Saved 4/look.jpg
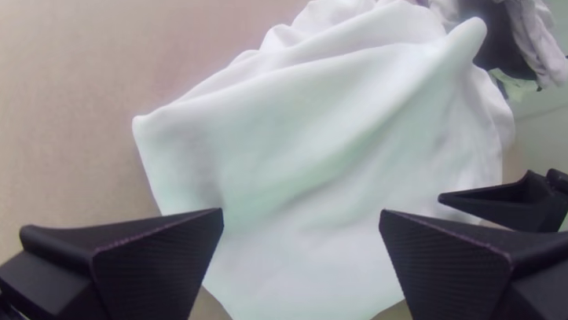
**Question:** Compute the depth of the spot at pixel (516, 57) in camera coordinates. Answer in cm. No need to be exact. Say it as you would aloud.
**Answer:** Twenty-eight centimetres

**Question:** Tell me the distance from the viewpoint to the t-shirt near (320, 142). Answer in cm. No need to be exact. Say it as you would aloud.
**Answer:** Thirteen centimetres

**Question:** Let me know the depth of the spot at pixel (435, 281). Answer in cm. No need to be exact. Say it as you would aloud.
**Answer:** Seven centimetres

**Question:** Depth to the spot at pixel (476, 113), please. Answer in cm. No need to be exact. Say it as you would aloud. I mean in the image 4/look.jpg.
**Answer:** Eighteen centimetres

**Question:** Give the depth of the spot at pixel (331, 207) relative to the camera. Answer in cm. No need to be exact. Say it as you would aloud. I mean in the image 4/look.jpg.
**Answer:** Fourteen centimetres

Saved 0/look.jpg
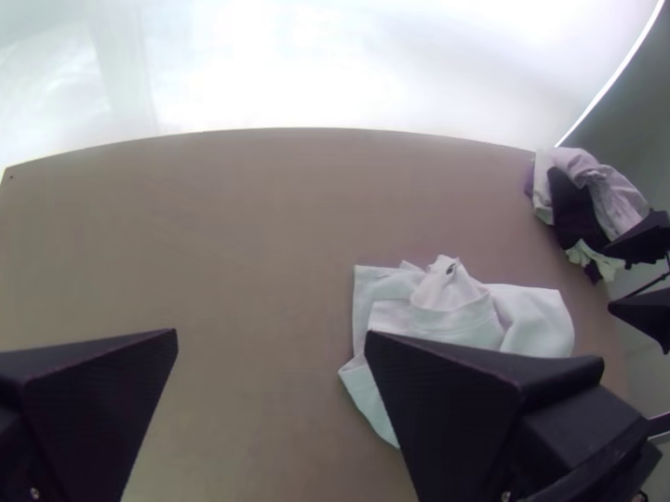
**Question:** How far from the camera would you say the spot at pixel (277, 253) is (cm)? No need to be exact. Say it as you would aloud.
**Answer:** Thirty-seven centimetres

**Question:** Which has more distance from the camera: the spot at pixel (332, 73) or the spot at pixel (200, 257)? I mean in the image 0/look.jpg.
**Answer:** The spot at pixel (332, 73)

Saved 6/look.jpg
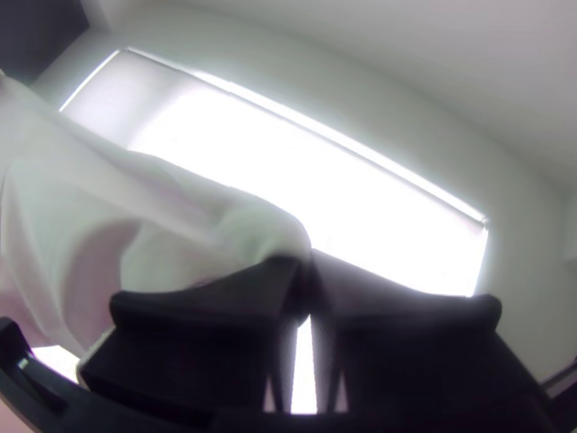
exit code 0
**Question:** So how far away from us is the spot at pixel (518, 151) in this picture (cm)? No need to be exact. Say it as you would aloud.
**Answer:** Ninety-four centimetres

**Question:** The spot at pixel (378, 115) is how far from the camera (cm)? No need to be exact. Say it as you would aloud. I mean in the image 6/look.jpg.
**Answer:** Ninety-five centimetres

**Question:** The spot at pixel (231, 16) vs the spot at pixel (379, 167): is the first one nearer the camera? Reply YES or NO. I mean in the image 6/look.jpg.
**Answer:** NO

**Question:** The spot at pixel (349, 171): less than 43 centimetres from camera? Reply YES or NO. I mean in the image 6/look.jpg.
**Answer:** NO

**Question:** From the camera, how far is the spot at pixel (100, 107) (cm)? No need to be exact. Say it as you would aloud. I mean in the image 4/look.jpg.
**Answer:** Thirteen centimetres

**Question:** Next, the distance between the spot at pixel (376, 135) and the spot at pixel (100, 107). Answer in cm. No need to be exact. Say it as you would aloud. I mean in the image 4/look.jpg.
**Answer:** Sixteen centimetres

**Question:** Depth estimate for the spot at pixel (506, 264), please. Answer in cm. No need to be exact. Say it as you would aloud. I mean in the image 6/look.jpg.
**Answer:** Eighty-two centimetres

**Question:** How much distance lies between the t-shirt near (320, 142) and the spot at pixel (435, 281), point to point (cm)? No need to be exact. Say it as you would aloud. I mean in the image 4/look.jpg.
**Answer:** Eight centimetres

